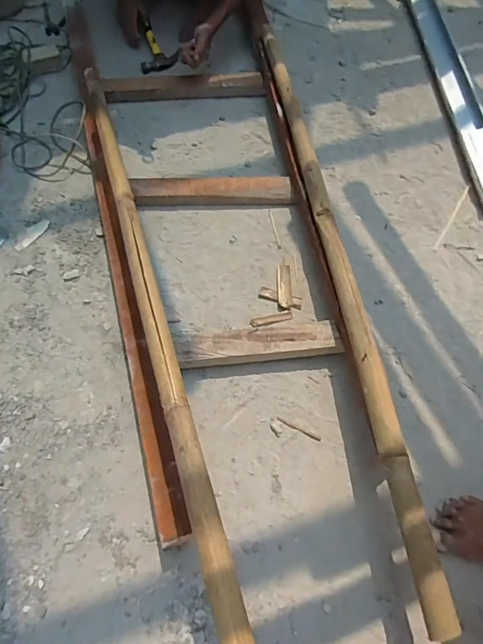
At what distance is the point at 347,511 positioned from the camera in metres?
0.729

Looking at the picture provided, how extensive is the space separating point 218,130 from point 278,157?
0.191 meters

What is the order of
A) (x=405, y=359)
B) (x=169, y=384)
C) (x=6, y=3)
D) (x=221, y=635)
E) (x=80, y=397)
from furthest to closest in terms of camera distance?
(x=6, y=3) > (x=405, y=359) > (x=80, y=397) > (x=169, y=384) > (x=221, y=635)

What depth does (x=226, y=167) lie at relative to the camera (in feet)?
3.510

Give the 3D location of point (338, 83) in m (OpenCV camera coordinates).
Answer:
(0.296, -0.734, 1.253)

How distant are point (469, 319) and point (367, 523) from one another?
49.6 centimetres

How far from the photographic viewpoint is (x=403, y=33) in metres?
1.392

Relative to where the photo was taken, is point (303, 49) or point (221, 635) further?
point (303, 49)

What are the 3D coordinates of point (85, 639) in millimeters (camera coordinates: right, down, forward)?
(-241, 488, 617)

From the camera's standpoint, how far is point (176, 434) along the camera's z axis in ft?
1.717

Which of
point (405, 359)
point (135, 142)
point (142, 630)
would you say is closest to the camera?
point (142, 630)

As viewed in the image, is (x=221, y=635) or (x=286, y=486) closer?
(x=221, y=635)

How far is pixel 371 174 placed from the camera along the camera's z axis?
1.104 meters

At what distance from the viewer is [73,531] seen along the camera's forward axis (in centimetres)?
67.3

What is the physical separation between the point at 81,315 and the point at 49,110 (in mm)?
657

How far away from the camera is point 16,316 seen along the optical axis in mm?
833

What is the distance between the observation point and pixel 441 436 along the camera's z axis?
806 millimetres

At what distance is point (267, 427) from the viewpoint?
781 millimetres

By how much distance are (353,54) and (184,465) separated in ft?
4.602

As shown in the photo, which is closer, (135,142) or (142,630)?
(142,630)

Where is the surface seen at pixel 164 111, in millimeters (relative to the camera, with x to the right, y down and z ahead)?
(-217, -586, 1115)

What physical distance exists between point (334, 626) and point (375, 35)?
1658 millimetres

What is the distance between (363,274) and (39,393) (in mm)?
735
